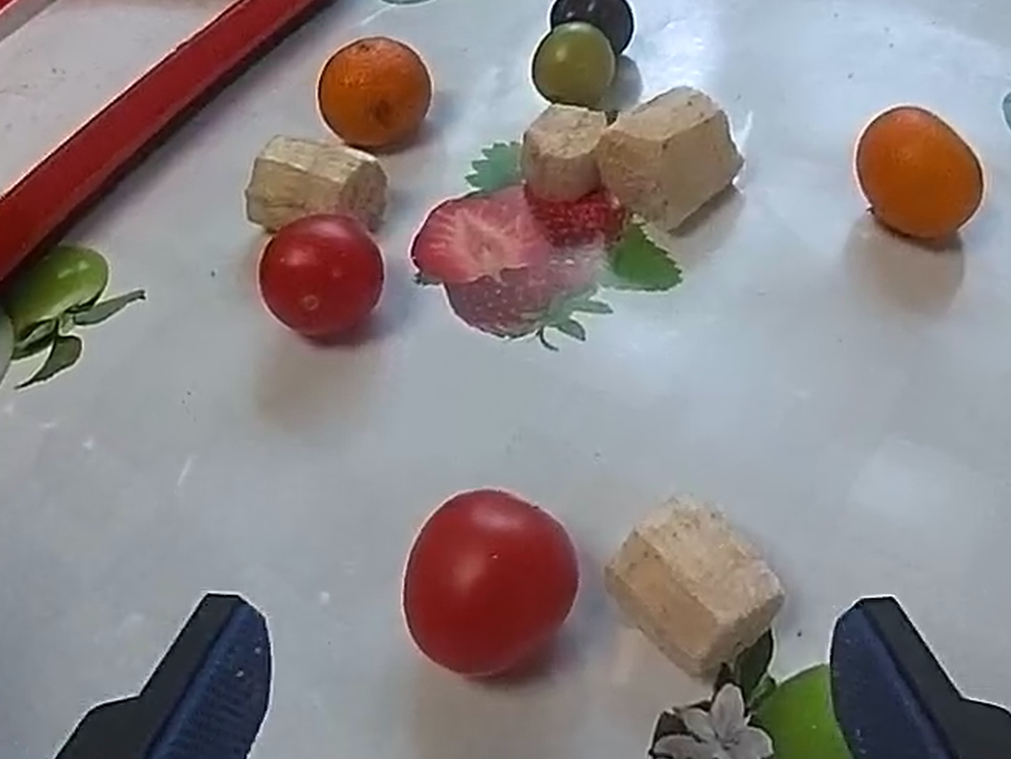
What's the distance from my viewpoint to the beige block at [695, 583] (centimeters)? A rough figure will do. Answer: 16
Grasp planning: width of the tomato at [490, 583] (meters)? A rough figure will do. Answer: 0.03
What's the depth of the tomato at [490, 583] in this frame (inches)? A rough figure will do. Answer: 6
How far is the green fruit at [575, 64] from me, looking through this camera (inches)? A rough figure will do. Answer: 11
